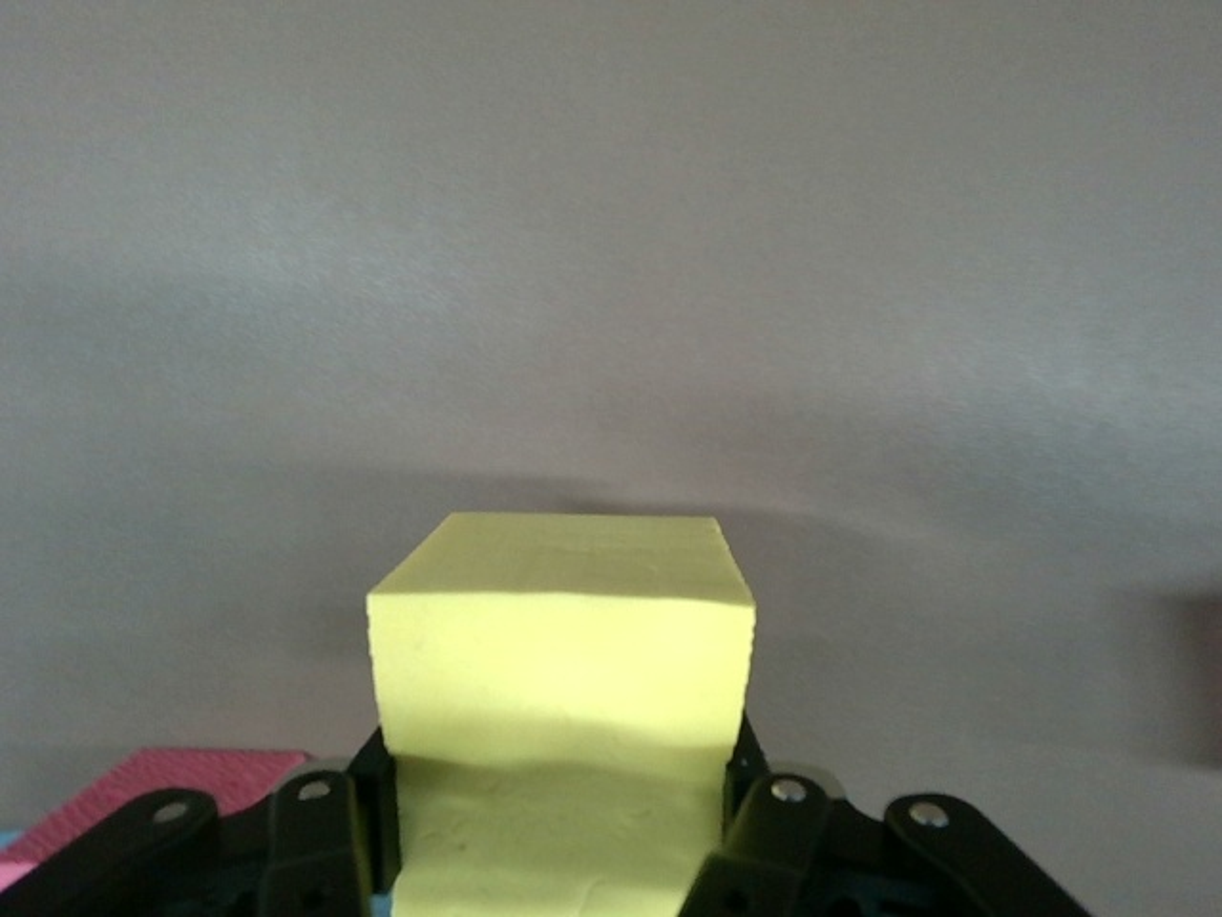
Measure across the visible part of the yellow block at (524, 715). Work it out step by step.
Actual size ≈ 6.0 cm
Edges: (380, 715), (739, 715)
Apparent size = 739 - 380 = 359 px
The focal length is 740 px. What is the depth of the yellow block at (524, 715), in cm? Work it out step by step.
Distance = focal length * actual size / apparent size = 740 * 6.0 / 359 = 12.4 cm
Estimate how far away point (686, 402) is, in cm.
22.6
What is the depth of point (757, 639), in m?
0.23
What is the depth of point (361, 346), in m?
0.23
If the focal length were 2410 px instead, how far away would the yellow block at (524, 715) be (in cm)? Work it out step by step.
Distance = focal length * actual size / apparent size = 2410 * 6.0 / 359 = 40.3 cm
